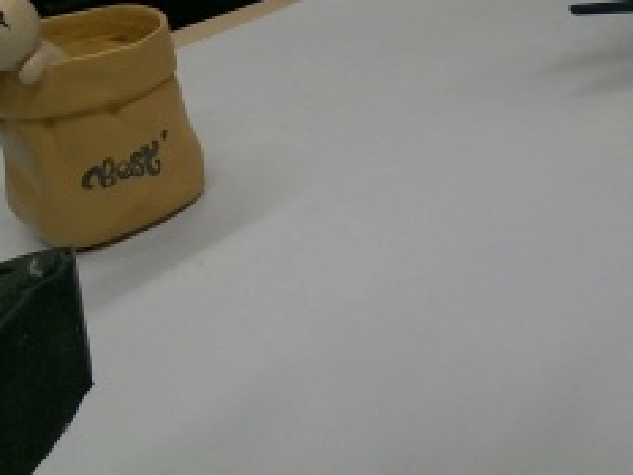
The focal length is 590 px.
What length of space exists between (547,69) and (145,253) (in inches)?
10.15

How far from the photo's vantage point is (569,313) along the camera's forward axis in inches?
7.74

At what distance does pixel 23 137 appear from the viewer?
22.3 cm

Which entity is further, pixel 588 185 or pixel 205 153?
pixel 205 153

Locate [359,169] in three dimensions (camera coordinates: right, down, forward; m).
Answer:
(0.021, -0.032, 0.283)

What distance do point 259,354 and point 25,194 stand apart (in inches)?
4.78

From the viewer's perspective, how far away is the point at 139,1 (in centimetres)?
136.4

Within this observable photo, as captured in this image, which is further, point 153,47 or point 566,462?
point 153,47

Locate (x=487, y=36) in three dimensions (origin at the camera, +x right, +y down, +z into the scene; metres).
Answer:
(0.117, -0.136, 0.403)

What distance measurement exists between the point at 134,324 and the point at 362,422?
9.3 centimetres

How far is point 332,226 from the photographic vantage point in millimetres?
250

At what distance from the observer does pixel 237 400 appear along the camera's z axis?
18.2 cm

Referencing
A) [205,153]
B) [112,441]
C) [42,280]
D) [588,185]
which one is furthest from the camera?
[205,153]

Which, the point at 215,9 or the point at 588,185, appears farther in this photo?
the point at 215,9

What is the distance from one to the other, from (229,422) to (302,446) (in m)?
0.025

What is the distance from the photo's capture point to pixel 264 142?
314 millimetres

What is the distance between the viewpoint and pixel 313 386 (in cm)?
18.3

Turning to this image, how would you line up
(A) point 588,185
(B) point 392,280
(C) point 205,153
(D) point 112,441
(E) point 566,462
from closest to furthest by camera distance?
(E) point 566,462
(D) point 112,441
(B) point 392,280
(A) point 588,185
(C) point 205,153

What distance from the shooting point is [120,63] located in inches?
8.80

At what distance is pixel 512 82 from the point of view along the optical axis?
34.4 cm

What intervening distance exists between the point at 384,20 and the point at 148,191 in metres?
0.274

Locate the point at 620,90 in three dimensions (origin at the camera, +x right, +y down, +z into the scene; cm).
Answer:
(16.8, -8.1, 32.3)

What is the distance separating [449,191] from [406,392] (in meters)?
0.112
